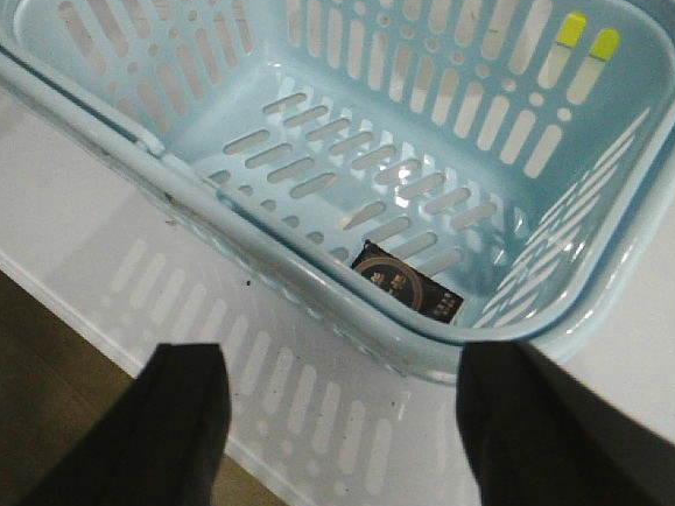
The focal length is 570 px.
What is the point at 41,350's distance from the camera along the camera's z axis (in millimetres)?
1210

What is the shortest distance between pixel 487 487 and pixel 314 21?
391mm

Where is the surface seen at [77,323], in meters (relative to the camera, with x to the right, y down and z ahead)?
(-0.178, 0.048, 0.395)

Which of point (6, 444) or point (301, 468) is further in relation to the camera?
point (6, 444)

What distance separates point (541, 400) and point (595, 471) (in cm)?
1.8

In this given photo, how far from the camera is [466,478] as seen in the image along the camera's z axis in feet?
1.165

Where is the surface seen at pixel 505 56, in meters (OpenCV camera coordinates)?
(0.101, -0.118, 0.345)

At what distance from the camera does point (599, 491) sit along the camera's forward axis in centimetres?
7.7

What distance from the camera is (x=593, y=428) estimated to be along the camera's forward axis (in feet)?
0.271

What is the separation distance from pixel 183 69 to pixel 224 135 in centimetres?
6.2

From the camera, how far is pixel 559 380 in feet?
0.314

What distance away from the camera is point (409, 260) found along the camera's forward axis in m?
0.404

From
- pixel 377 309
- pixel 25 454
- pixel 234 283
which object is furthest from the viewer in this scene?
pixel 25 454

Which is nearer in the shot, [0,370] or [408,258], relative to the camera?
[408,258]

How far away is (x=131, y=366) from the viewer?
384mm

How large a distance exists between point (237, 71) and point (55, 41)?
0.170 metres

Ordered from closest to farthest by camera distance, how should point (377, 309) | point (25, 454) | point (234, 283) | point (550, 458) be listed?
1. point (550, 458)
2. point (377, 309)
3. point (234, 283)
4. point (25, 454)

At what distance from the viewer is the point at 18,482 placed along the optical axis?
1.110 metres

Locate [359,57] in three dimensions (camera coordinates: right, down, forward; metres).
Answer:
(0.016, -0.145, 0.423)

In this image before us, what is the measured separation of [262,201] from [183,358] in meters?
0.323

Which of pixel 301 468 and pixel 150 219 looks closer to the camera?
pixel 301 468

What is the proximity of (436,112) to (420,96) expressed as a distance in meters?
0.017

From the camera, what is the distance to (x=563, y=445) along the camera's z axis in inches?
3.39
